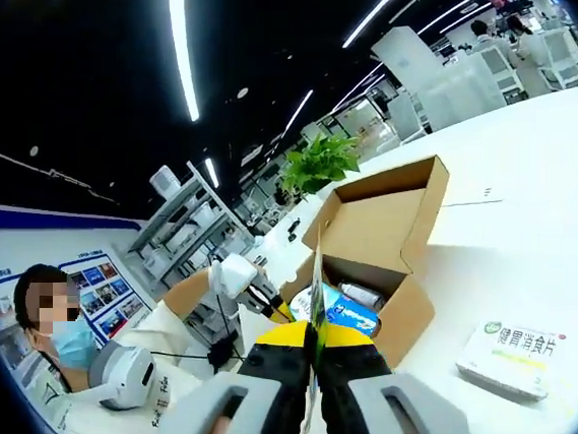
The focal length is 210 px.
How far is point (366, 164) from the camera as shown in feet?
4.56

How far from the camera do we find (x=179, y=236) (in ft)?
12.22

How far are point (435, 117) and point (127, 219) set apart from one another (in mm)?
4396

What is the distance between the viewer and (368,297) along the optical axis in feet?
1.02

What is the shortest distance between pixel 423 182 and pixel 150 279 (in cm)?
313.6

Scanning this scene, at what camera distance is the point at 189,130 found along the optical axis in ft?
10.19

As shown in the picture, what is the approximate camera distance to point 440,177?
22.2 centimetres

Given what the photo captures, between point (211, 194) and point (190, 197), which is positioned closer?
point (211, 194)

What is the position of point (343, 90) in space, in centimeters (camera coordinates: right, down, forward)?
(128.5, -312.9, 451.0)

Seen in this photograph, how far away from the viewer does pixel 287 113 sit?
4867mm

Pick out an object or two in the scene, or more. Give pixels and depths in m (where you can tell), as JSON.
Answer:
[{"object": "green plant", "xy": [318, 163], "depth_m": 0.846}, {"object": "thin flat packet", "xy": [315, 313]}, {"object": "white table", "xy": [553, 171]}, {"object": "open shoe box", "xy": [380, 227], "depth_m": 0.318}, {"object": "small white-and-green carton", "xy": [507, 359]}]

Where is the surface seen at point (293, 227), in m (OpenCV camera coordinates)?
(0.026, 0.063, 1.322)

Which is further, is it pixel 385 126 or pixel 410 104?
pixel 385 126

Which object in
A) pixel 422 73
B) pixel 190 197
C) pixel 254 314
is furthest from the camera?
pixel 422 73

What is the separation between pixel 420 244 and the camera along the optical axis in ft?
0.66

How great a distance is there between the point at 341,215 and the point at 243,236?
2.30m

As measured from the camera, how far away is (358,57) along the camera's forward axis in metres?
3.96

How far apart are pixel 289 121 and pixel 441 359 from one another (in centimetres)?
540.1
